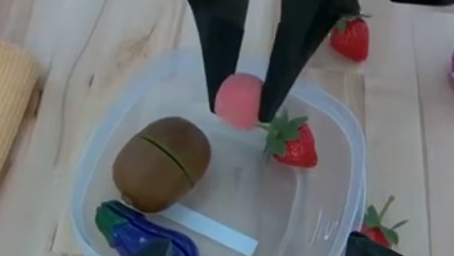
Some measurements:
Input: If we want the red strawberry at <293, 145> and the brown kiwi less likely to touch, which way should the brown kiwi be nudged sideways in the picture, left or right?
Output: left
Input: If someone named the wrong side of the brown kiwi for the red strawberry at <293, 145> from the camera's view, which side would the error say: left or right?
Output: left
